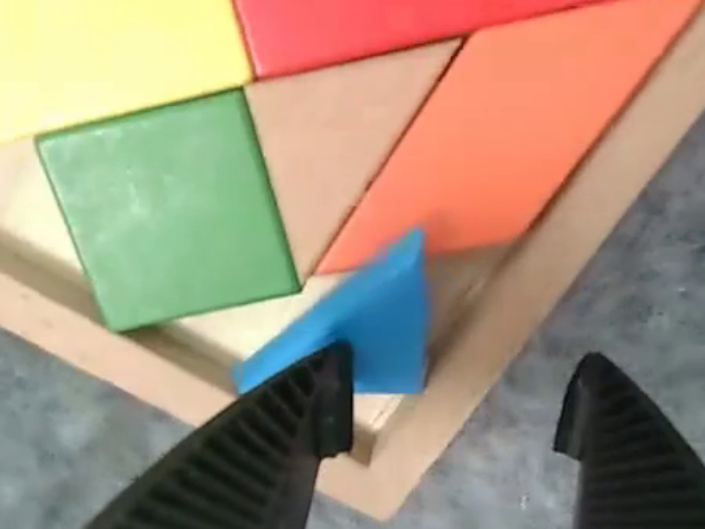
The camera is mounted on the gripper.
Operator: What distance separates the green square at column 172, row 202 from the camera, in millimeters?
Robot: The camera is 123 millimeters from the green square at column 172, row 202.
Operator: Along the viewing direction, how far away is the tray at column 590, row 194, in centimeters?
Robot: Its depth is about 11.2 centimeters.
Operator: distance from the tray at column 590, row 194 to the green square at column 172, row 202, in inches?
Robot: I get 2.8 inches.
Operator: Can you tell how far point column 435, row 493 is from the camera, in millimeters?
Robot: It's roughly 144 millimeters from the lens.
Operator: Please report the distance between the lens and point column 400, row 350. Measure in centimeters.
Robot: Estimated at 12.7 centimeters.
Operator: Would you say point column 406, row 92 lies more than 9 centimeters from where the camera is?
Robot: Yes.
